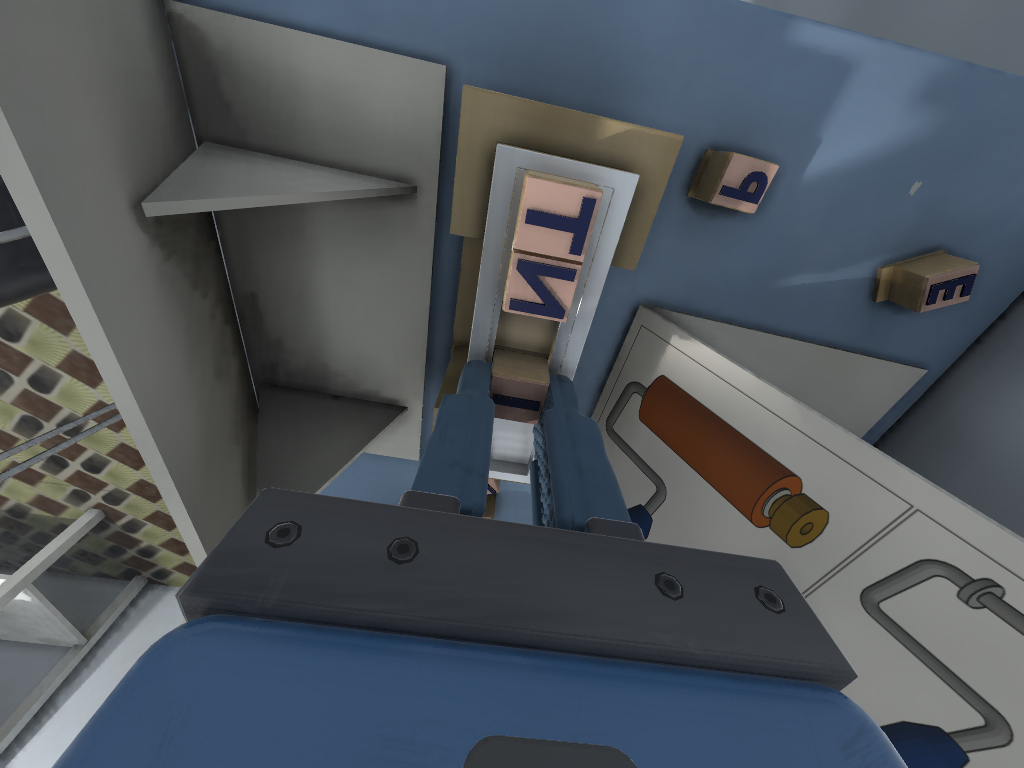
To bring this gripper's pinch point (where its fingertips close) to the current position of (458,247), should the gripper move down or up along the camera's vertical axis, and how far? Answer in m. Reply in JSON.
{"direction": "up", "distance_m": 0.080}

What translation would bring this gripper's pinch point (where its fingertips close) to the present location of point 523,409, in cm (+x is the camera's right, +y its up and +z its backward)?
(0.4, -0.4, 1.1)

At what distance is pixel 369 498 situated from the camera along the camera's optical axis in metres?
0.321

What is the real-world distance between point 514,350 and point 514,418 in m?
0.028

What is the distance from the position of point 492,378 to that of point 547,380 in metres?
0.020

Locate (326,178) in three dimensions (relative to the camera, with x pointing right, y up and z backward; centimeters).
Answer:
(-7.8, 8.6, -15.6)

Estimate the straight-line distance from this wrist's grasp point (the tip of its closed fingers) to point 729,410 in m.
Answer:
0.104

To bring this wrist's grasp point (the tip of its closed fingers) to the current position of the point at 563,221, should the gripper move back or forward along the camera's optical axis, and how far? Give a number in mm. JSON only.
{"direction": "back", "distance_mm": 49}

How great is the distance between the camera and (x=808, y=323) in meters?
0.222

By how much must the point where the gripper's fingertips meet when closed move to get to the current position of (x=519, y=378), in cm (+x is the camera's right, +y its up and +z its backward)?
(0.2, 0.7, 1.7)

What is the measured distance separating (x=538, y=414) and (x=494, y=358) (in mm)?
28

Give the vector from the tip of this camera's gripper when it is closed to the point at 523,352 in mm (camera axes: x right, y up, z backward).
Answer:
(4, 18, 1)

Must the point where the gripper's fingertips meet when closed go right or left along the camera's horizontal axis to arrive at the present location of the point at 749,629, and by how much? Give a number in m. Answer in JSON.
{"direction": "right", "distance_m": 0.036}

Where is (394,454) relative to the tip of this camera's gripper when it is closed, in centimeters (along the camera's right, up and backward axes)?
(-9.1, -4.9, -13.3)

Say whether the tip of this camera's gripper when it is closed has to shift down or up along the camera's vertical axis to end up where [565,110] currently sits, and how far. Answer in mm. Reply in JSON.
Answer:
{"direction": "up", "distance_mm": 89}

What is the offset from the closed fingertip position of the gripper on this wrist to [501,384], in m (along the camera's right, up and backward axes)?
(-0.005, 0.005, 0.017)

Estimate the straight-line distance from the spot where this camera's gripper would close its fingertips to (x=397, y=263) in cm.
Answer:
11.0

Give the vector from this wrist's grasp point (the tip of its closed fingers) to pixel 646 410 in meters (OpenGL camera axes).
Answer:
(0.078, -0.010, -0.063)

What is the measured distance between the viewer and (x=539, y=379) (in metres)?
0.137

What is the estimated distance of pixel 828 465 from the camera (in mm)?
144
